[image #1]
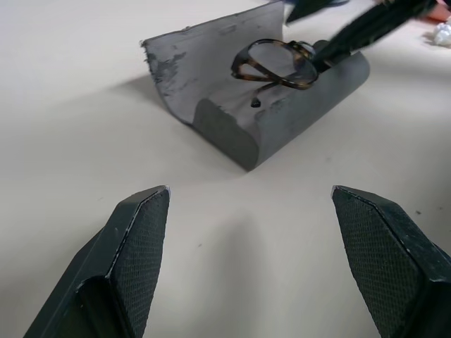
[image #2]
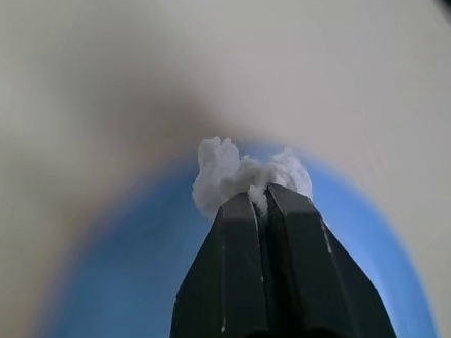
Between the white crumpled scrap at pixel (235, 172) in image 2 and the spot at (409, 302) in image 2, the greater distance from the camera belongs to the spot at (409, 302) in image 2.
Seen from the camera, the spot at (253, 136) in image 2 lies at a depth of 221 mm.
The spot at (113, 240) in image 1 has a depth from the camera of 65 mm.
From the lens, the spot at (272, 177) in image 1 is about 169 mm away.
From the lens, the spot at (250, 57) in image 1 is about 170 mm away.
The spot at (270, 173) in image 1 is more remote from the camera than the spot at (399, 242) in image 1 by 107 mm.
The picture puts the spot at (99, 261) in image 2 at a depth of 146 mm.
